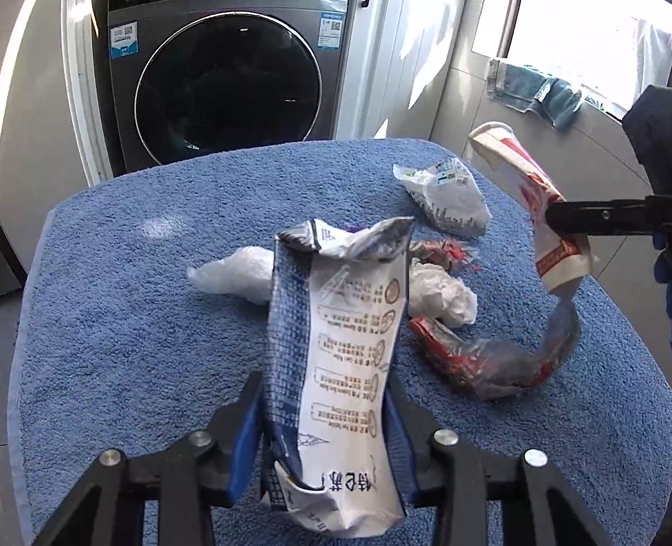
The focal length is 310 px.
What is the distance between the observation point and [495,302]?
24.0cm

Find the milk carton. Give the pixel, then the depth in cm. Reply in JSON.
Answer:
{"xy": [334, 377], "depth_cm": 10.2}

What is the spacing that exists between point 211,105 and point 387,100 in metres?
0.56

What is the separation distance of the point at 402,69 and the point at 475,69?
0.819 ft

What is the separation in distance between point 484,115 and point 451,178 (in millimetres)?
771

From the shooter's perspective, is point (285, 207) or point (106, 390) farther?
point (285, 207)

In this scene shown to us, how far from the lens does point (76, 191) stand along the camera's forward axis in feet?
1.80

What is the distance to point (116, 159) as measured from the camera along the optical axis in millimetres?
641

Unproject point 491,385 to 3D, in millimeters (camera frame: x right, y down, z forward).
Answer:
(96, 67, 165)

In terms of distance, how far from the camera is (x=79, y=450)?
108 millimetres

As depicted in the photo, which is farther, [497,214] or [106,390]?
[497,214]

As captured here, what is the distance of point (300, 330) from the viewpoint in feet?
0.35

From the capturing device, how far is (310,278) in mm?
114

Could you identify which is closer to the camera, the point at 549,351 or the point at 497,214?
the point at 549,351

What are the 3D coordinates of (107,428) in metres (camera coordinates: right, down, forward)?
(-0.128, 0.085, 0.123)

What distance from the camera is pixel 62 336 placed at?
0.15m

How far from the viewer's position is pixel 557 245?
0.497 feet

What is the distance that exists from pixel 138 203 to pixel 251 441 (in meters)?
0.28
